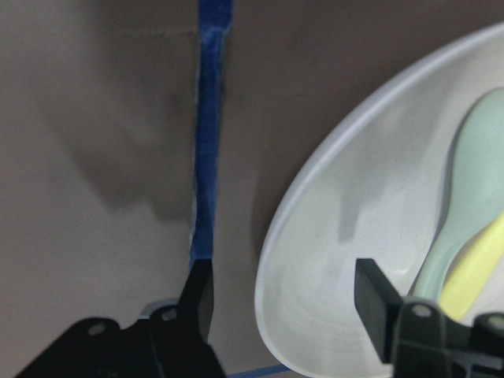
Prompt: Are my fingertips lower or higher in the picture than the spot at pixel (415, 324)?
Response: higher

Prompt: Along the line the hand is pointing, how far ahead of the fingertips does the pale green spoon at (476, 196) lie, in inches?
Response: 0.5 inches

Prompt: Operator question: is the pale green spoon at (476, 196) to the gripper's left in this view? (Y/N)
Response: N

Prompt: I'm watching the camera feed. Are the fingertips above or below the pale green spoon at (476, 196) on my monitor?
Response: below

